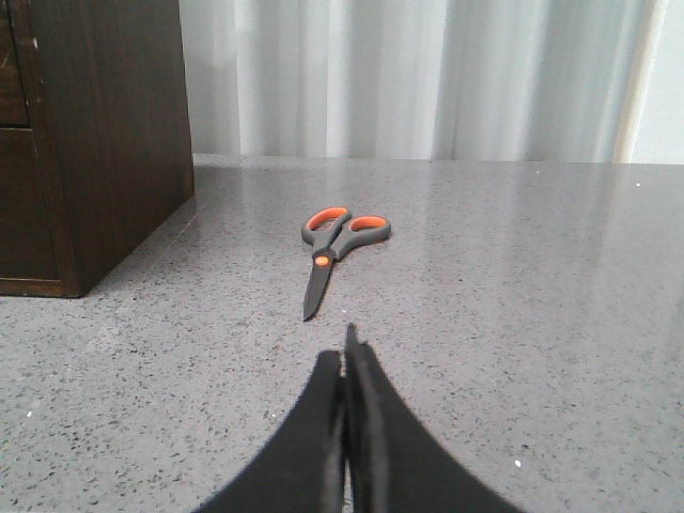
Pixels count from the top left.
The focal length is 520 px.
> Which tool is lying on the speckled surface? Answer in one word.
Scissors
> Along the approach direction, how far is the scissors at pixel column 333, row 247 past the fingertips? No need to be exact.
Around 303 mm.
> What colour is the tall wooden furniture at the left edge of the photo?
Dark brown
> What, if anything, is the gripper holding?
The gripper isn't holding anything.
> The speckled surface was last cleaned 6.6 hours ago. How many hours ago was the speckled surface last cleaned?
The speckled surface was last cleaned 6.6 hours ago.
